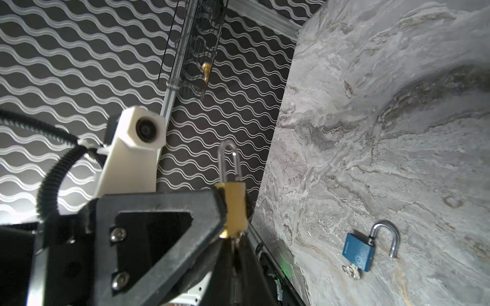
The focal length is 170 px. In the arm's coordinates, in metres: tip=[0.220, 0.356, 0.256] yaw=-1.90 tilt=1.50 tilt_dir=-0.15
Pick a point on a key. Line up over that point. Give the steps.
Key: pixel (234, 242)
Where the gripper would land: (234, 246)
Offset right in the image ~ 0.012 m
Offset up in the image ~ -0.003 m
Image right, in the arm's axes = (cos(yaw), sin(yaw)) = (cos(-1.90), sin(-1.90)) = (-0.323, -0.946)
Image up, in the arm's axes = (-sin(yaw), cos(yaw)) = (0.946, -0.323)
Move = offset right * image right + offset up * image up = 0.012 * (-0.323, -0.946) + (-0.003) * (0.946, -0.323) = (-0.007, -0.010) m
Goal = tip + move = (0.220, 0.356) + (-0.007, -0.010) = (0.213, 0.346) m
Length of the move = sqrt((-0.007)**2 + (-0.010)**2) = 0.012 m
Lined up before the move (within 0.02 m)? 0.012 < 0.02, so yes
